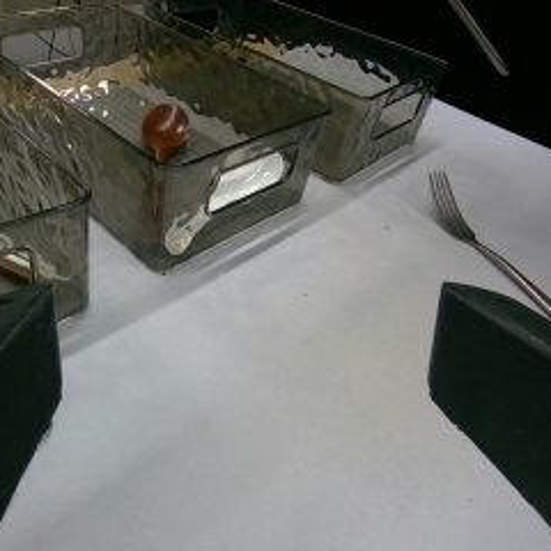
### the fork handle or the spoon nearer to camera
The closer one is the fork handle.

### Is the spoon small enough across to fit a 5.4 cm opening?
Yes.

